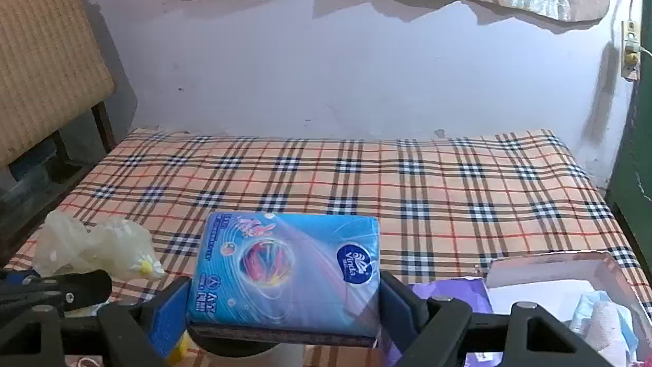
Q1. Find the true width of the blue tissue pack @ (295, 278). No need to be exact.
A1. 6 cm

Q2. How far are the purple pack @ (469, 290) and the blue tissue pack @ (295, 278) from each other? No need to be exact.
A2. 23 cm

Q3. What's the camera depth reading for the purple pack @ (469, 290)? No need to be exact.
A3. 29 cm

